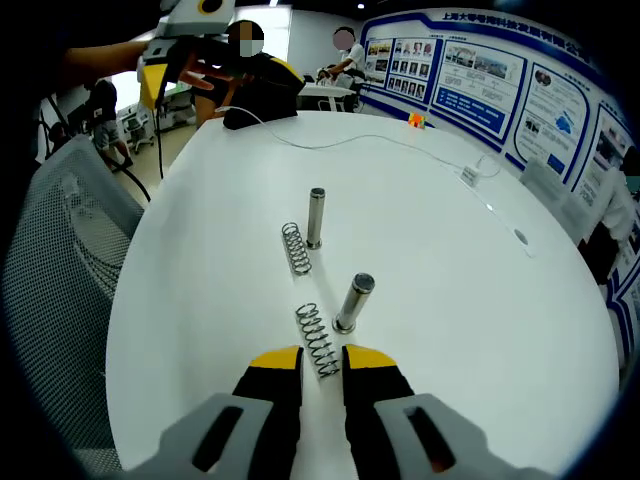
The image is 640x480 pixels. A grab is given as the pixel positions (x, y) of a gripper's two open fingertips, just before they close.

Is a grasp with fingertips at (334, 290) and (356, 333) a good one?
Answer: Yes

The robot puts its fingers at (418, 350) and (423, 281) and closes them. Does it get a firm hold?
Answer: No

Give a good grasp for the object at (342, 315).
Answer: [[324, 294], [379, 321]]

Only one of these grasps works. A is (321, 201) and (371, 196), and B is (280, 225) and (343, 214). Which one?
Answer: B

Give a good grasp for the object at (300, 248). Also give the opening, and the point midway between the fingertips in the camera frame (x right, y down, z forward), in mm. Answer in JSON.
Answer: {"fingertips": [[295, 209], [322, 242]], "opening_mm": 45, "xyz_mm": [-13, -19, 171]}

